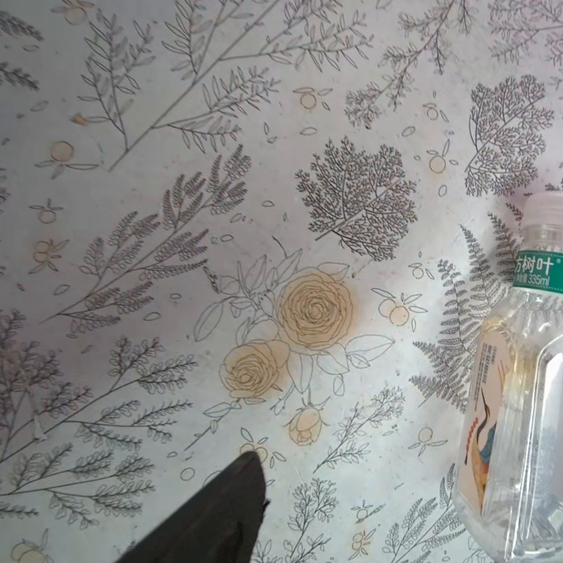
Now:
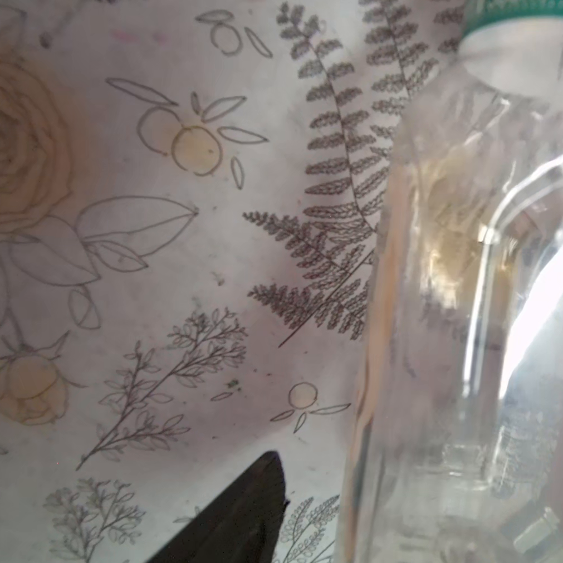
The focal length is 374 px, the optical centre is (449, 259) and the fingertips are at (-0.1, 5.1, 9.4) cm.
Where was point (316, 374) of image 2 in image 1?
[433, 422]
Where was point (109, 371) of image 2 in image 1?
[341, 417]
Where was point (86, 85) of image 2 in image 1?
[363, 291]
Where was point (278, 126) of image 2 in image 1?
[432, 305]
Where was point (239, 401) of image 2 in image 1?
[395, 436]
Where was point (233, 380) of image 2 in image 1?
[395, 424]
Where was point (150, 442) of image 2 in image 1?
[350, 458]
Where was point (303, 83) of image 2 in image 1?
[444, 288]
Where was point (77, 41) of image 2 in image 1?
[364, 275]
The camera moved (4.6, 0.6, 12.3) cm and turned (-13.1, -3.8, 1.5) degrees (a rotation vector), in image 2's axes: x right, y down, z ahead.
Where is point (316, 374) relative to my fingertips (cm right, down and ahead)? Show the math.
Same point in image 1: (433, 422)
Lens distortion: small
Without the rotation = (433, 422) rotated by (13.1, 3.8, -1.5) degrees = (461, 328)
Disparity in x = 461 - 316 = 145 px
Pixels from centre = 461 - 449 = 12 px
Depth = (focal length * move right - pixels from centre * move ahead) / disparity = (374 * 4.6 - 12 * 12.3) / 145 = (1720.4 - 147.6) / 145 = 1572.8 / 145 = 10.8 cm
Right of the camera: about -3.8 cm
Down from the camera: about 3.1 cm
Offset = (right, down, depth) - fingertips = (-3.8, 3.1, 10.8) - (-0.1, 5.1, 9.4) = (-3.7, -2.0, 1.4) cm
Between the fingers? no
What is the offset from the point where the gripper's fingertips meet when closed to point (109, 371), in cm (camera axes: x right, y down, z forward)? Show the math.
Same point in image 1: (341, 417)
Lens distortion: small
Without the rotation = (341, 417) rotated by (13.1, 3.8, -1.5) degrees = (376, 324)
Disparity in x = 376 - 109 = 267 px
Pixels from centre = 376 - 449 = -73 px
Depth = (focal length * move right - pixels from centre * move ahead) / disparity = (374 * 4.6 - (-73) * 12.3) / 267 = (1720.4 - (-897.9)) / 267 = 2618.3 / 267 = 9.8 cm
Right of the camera: about -8.9 cm
Down from the camera: about 2.7 cm
Offset = (right, down, depth) - fingertips = (-8.9, 2.7, 9.8) - (-0.1, 5.1, 9.4) = (-8.8, -2.4, 0.4) cm
Between the fingers? no
